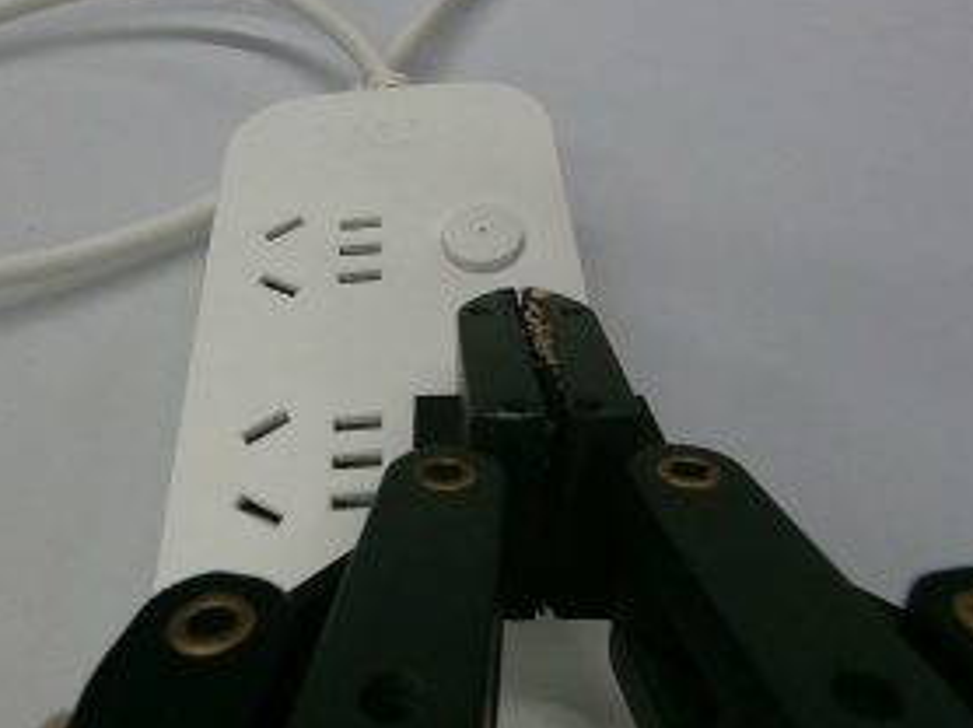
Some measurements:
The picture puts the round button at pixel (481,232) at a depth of 13 cm.
